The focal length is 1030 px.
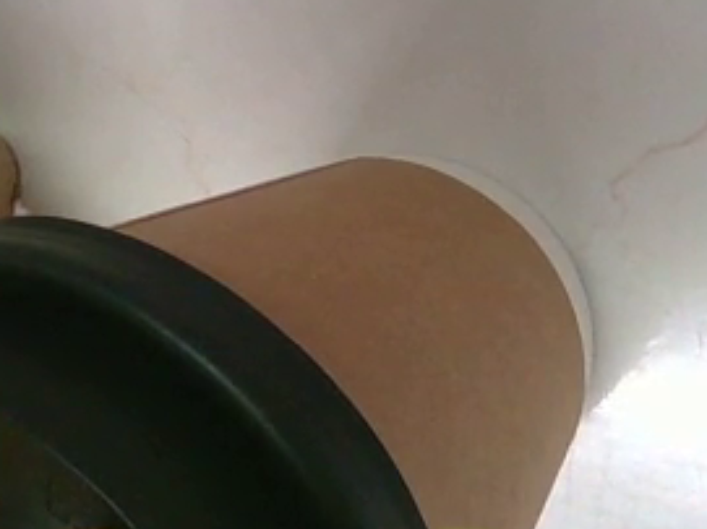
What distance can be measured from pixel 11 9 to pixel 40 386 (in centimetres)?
14.7

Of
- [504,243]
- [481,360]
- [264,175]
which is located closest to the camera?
[481,360]

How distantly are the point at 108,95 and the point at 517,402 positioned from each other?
0.383ft

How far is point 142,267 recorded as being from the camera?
101 mm

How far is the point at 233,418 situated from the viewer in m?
0.10

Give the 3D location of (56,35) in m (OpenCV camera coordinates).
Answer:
(-0.064, -0.049, 0.213)

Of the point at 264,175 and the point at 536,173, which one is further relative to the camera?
the point at 264,175

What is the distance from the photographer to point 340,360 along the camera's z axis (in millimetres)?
108

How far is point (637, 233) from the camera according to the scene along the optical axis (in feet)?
0.54

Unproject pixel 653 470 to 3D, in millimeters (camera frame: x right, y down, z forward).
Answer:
(50, 34, 178)

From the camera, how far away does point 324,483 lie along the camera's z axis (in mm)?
93

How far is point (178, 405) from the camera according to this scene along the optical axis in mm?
95

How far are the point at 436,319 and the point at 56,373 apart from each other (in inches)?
1.97

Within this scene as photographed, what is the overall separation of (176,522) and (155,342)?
18 millimetres

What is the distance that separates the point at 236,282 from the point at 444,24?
3.09 inches

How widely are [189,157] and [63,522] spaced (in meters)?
0.12

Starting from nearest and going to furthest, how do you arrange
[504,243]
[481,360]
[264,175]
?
[481,360] → [504,243] → [264,175]

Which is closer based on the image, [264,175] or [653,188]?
[653,188]

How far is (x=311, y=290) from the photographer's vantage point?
115 millimetres

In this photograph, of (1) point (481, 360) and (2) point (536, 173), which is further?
(2) point (536, 173)

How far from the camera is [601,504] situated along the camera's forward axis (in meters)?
0.18

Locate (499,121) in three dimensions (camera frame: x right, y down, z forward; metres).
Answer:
(0.024, -0.024, 0.170)

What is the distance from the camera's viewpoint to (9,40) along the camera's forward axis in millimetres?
220
